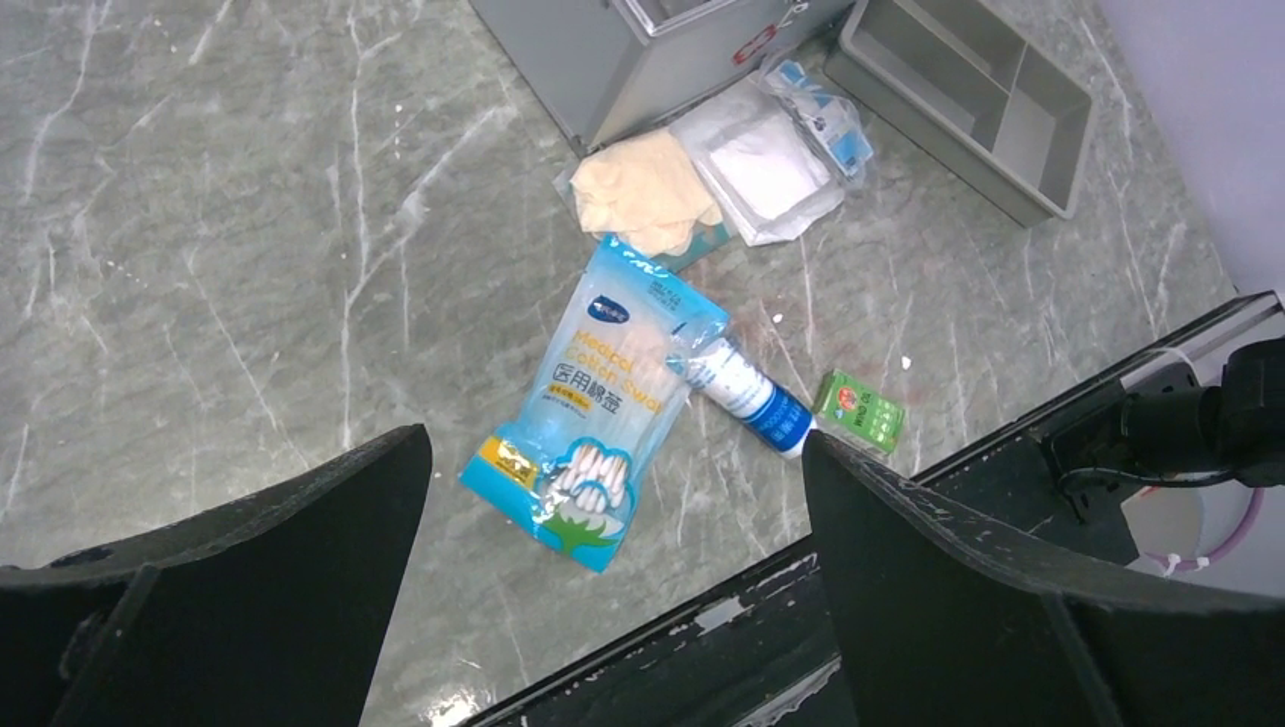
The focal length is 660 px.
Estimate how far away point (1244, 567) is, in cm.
53.8
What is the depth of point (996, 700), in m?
0.070
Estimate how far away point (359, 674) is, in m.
0.115
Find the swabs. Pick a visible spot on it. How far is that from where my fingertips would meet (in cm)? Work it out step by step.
Where the fingertips would meet: pixel (613, 444), depth: about 14.9 cm
Swabs: pixel (608, 385), depth: about 36.5 cm
Forward = object depth - fingertip depth = 36.5 - 14.9 = 21.6 cm
Right of the fingertips: about -1.2 cm
Down from the fingertips: about -0.8 cm
Distance = sqrt(forward^2 + right^2 + down^2) = sqrt(21.6^2 + (-1.2)^2 + (-0.8)^2) = 21.6 cm
